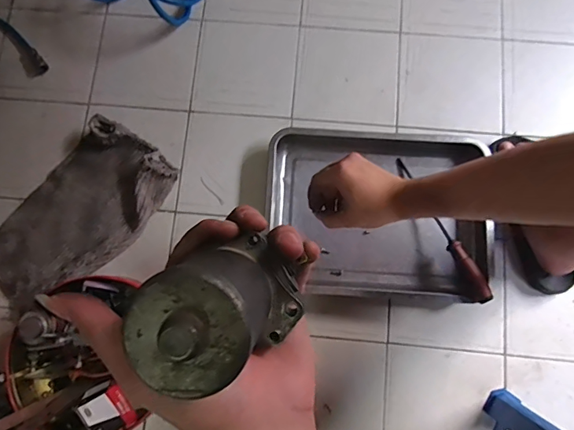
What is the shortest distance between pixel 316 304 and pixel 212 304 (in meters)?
0.62

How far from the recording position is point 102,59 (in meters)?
0.88

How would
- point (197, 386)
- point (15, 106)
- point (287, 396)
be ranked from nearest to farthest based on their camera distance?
point (197, 386) → point (287, 396) → point (15, 106)

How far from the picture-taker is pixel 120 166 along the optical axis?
2.681ft

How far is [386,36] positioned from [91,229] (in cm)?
67.1

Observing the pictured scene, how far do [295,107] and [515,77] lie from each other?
1.405 ft

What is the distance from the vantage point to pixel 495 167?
0.43 meters

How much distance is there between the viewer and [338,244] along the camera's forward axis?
2.663 feet

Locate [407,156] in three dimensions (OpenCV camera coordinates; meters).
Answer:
(0.220, -0.106, 0.812)

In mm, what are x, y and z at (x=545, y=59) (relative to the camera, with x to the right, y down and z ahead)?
(500, -302, 866)

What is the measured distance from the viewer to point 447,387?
2.445ft

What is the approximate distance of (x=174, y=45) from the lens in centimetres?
88.7

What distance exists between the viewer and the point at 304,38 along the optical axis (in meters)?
0.87

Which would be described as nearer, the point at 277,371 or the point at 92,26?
the point at 277,371

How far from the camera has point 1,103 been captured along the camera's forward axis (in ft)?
2.81

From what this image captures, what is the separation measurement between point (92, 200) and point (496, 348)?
0.76m

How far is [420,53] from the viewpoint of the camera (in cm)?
86.2

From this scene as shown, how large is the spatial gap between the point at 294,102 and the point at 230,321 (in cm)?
72.8

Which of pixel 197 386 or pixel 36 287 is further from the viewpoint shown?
pixel 36 287

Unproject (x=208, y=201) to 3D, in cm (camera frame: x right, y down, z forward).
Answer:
(-14.4, -2.5, 81.1)

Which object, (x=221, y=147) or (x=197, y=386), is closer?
(x=197, y=386)

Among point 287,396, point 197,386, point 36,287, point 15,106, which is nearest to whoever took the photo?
point 197,386

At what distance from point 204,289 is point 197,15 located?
0.85 m
